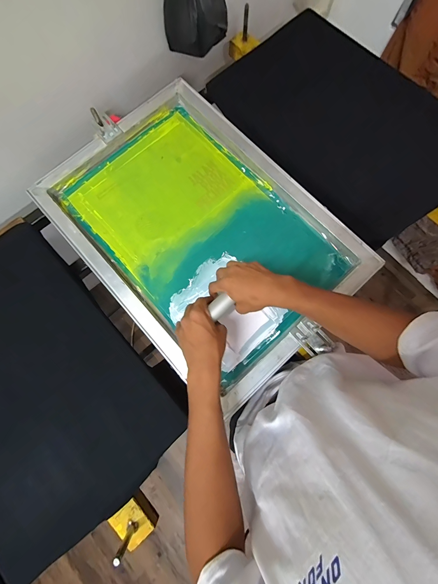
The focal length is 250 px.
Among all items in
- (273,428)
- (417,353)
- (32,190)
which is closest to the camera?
(417,353)

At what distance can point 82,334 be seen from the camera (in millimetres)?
576

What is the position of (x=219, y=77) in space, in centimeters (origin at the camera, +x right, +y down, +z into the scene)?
(0.2, -52.8, 61.5)

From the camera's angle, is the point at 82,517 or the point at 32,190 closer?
the point at 82,517

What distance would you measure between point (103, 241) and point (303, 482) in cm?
56.5

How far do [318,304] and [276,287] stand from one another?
0.210 ft

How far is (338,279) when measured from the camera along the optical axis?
0.555 m

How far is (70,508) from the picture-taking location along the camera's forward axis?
1.539ft

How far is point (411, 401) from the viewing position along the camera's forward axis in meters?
0.245

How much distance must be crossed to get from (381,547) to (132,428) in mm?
514

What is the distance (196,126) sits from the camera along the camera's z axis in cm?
62.8

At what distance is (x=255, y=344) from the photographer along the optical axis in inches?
20.36

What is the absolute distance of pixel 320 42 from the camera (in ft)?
2.164

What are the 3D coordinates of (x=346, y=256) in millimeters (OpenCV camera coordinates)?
(281, -78, 551)

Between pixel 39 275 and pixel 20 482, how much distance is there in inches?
16.44

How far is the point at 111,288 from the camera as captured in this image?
1.715 ft

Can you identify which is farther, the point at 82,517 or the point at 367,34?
the point at 367,34

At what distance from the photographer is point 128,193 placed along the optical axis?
0.593 m

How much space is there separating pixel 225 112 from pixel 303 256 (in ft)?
1.495

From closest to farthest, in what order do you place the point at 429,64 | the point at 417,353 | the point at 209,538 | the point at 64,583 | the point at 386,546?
the point at 386,546 < the point at 209,538 < the point at 417,353 < the point at 429,64 < the point at 64,583

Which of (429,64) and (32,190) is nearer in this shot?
(32,190)

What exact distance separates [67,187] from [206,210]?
34.3 cm

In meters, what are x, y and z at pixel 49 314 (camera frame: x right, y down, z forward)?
(-0.392, 0.052, 0.576)
